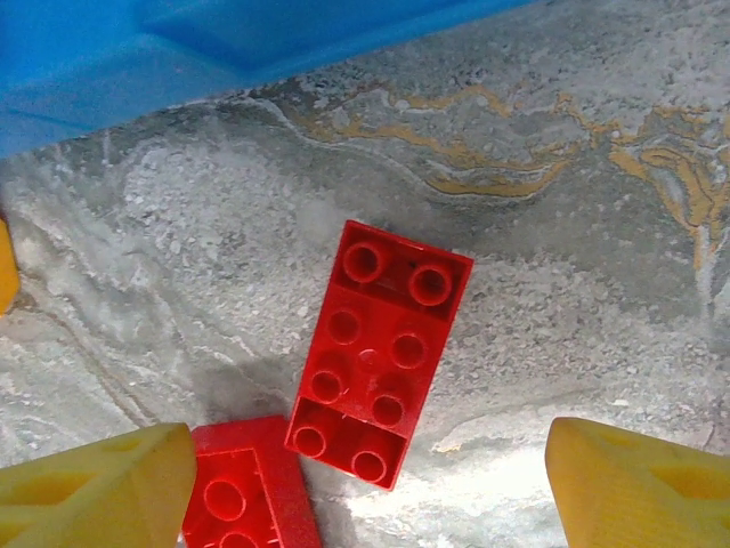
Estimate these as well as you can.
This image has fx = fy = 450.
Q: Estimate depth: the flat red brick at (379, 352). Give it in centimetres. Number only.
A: 10.9
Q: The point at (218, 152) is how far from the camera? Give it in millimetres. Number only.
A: 131
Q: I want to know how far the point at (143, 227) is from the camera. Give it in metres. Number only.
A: 0.141
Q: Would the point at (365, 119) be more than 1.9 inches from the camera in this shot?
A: Yes.
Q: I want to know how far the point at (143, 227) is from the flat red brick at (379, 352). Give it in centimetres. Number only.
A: 8.7
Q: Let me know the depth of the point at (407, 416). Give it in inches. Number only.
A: 4.3
